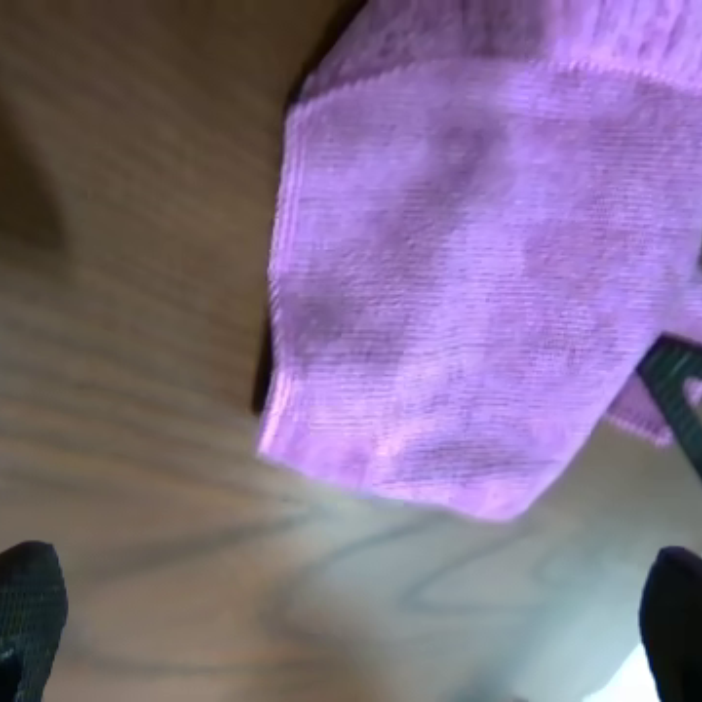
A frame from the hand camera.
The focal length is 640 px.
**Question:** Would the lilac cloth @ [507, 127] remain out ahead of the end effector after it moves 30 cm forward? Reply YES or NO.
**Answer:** NO

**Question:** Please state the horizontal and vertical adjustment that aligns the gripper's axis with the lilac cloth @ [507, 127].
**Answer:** 4.5 cm right / 5.1 cm up

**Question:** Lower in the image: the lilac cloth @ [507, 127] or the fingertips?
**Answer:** the fingertips

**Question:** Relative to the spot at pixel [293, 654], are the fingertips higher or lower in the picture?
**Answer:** higher

